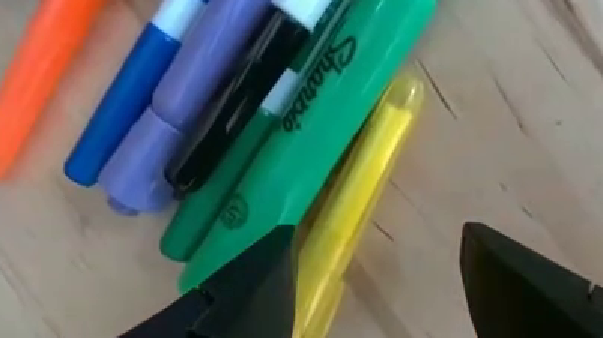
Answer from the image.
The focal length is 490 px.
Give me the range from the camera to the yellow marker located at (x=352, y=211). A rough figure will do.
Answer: 121 mm
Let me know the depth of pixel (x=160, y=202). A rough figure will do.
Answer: 128 mm
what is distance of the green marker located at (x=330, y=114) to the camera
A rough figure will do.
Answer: 110 mm
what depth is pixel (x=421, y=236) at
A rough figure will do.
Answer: 125 mm
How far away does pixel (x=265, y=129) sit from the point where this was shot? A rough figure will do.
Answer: 116 mm
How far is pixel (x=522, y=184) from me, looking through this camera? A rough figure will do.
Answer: 118 mm
